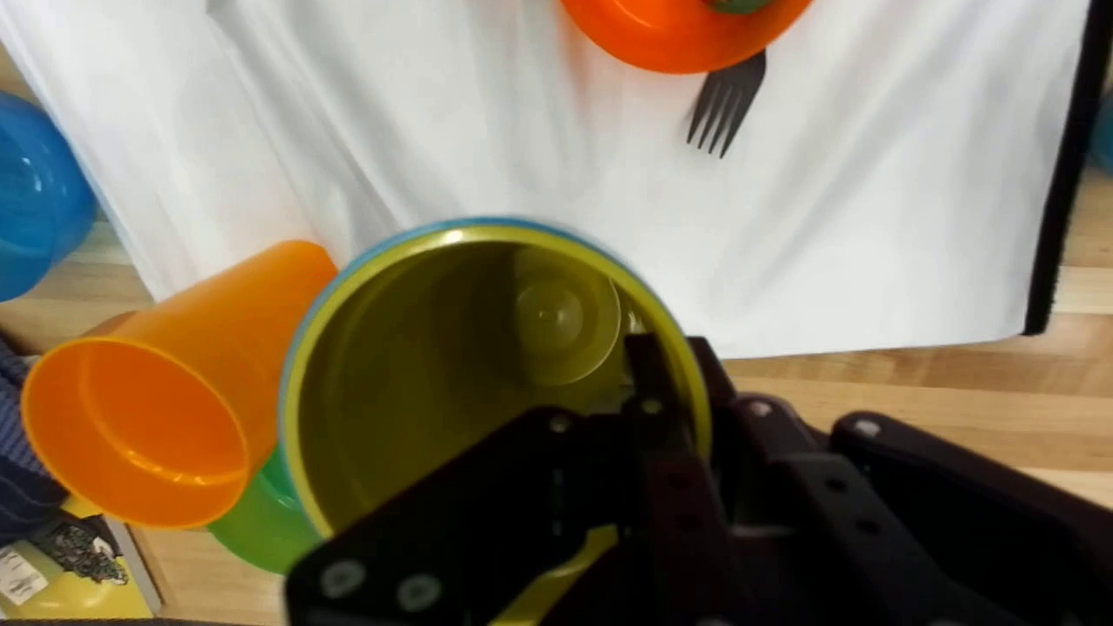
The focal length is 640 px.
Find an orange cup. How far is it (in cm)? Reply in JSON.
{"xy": [174, 392], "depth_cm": 28.7}
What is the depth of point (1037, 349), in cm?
35.9
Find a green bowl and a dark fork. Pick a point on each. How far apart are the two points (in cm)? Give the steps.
Green bowl: at (264, 522), depth ≈ 42.4 cm
Dark fork: at (729, 99), depth ≈ 31.5 cm
Difference across the image ≈ 37.2 cm
Depth difference = 42.4 − 31.5 = 10.9 cm
Distance = √(difference across the image² + depth difference²) = √(37.2² + 10.9²) = 38.8 cm
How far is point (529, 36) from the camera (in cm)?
31.1
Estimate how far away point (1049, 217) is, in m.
0.325
